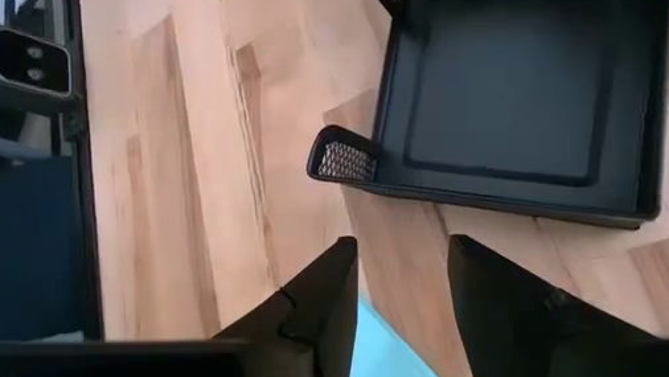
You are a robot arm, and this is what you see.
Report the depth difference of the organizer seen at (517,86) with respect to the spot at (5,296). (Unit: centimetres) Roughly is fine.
-94 centimetres.
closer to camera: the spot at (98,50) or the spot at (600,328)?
The spot at (600,328).
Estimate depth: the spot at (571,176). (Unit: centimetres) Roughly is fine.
15 centimetres.
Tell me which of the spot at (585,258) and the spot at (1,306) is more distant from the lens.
The spot at (1,306).
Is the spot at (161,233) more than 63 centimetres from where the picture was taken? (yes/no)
No.
